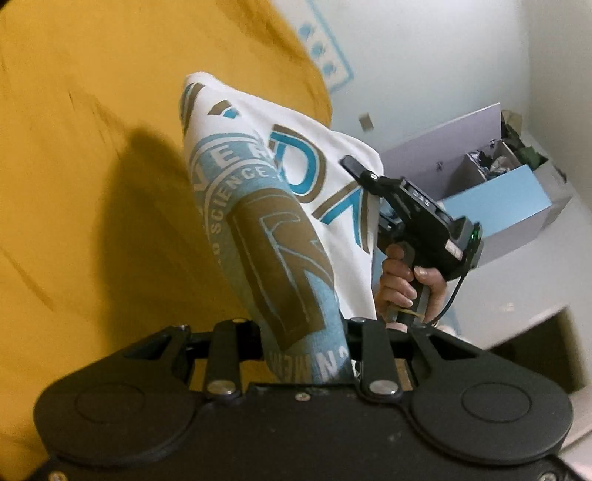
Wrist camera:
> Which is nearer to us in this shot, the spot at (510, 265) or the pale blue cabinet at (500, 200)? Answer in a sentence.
Checking the spot at (510, 265) against the pale blue cabinet at (500, 200), the one with less depth is the pale blue cabinet at (500, 200).
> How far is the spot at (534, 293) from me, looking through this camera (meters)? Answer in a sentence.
The spot at (534, 293) sits 1.8 m from the camera.
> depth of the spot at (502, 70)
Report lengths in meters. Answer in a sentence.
The spot at (502, 70) has a depth from the camera of 1.6 m.
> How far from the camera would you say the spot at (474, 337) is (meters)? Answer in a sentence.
In this image, the depth of the spot at (474, 337) is roughly 2.0 m.
